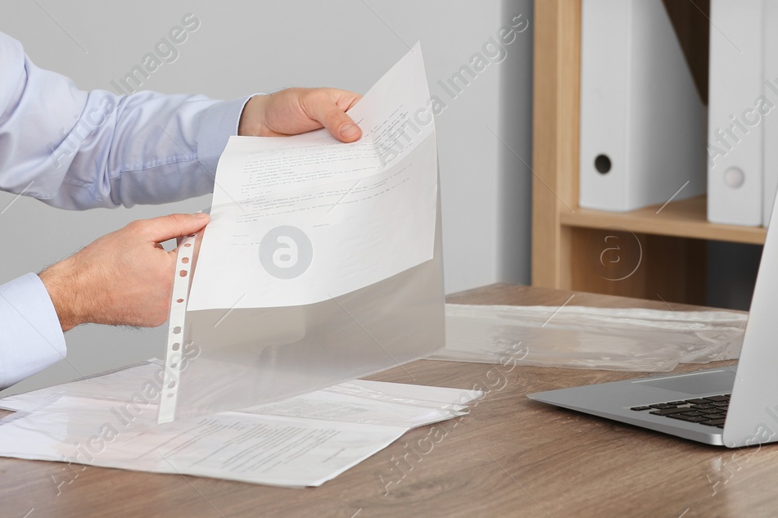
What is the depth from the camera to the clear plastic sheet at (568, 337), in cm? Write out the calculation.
Edge pixels: (445, 333), (742, 343)
Actual size across the line of sight ≈ 31.0 cm
Apparent size = √((742 - 445)² + (343 - 333)²) = 297 px
Focal length ≈ 3770 px
Depth = focal length · actual size / apparent size = 3770 · 31.0 / 297 = 393.5 cm
